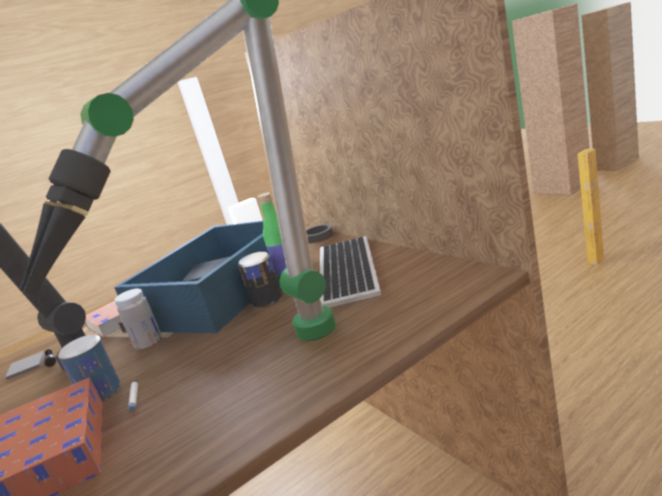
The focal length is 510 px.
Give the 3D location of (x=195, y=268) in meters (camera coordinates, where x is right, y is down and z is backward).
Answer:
(-0.356, 0.053, -1.332)

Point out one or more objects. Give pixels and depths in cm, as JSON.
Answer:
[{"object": "marker", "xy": [133, 396], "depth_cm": 90.5}, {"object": "can", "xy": [90, 364], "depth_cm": 91.3}, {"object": "tile", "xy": [25, 365], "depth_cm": 116.6}]

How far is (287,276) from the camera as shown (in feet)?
3.08

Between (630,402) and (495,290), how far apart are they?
90.0 centimetres

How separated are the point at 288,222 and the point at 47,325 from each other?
591mm

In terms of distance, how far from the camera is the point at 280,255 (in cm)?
117.6

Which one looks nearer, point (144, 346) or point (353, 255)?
point (144, 346)

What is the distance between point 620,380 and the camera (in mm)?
1605

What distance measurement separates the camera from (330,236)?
149.5cm

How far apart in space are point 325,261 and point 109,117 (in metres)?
0.67

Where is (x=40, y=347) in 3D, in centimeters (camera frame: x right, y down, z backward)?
(-73.0, 25.0, -126.9)

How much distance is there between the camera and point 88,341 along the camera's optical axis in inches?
36.67

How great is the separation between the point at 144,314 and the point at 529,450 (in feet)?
3.08

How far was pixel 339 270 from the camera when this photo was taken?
118.9 centimetres

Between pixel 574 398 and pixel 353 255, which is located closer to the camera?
pixel 353 255

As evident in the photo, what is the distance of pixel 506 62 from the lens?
0.85 meters

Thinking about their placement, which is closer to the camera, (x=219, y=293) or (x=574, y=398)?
(x=219, y=293)

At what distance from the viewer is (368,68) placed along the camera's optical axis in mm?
1120
